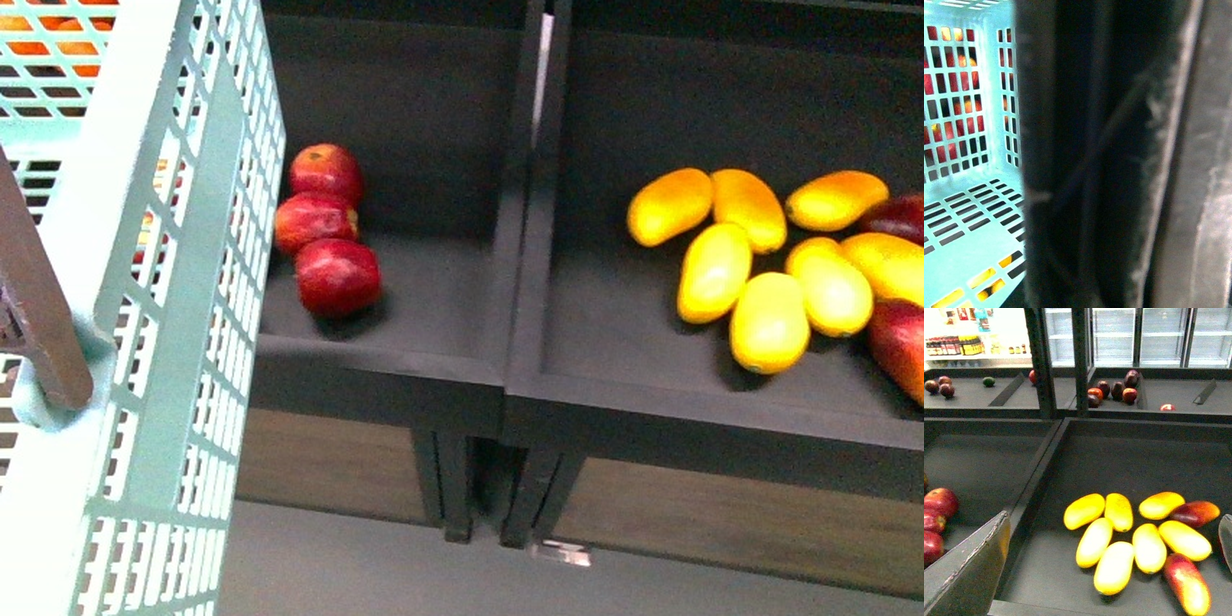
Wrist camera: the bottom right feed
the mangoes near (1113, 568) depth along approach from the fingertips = 9.6 in
